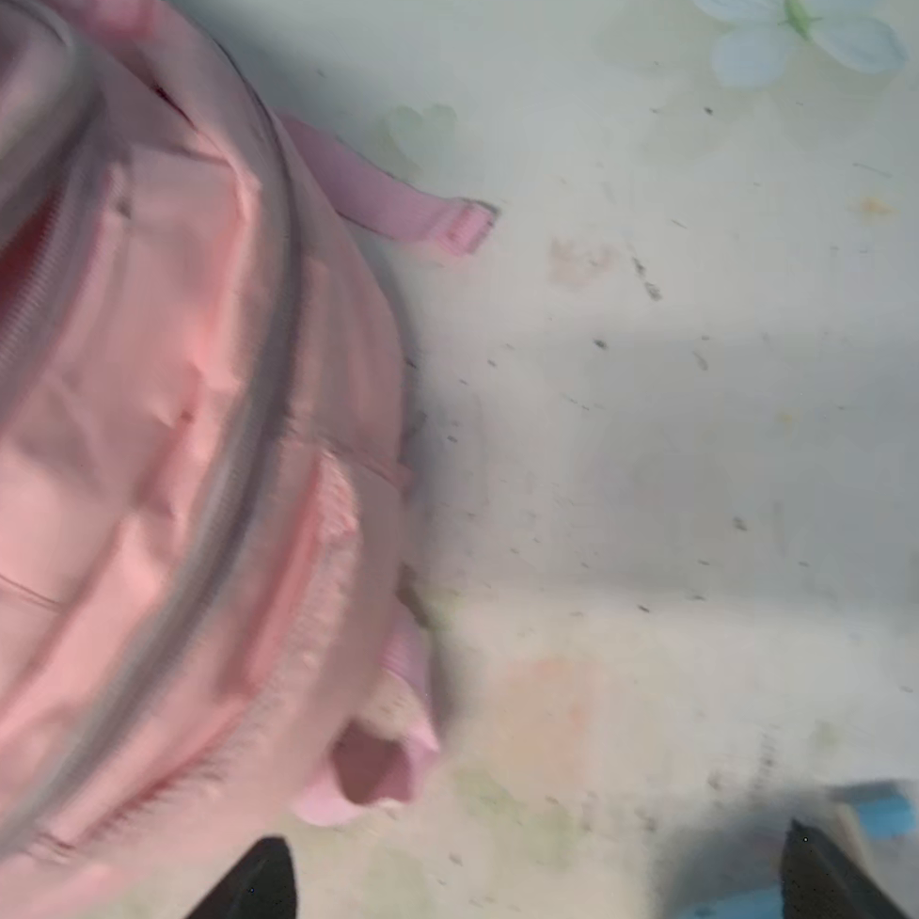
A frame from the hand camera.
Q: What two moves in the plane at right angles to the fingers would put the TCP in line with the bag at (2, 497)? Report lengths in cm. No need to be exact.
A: Left 13 cm, then up 2 cm
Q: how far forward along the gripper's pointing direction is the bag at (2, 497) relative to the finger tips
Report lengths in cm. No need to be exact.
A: 8 cm
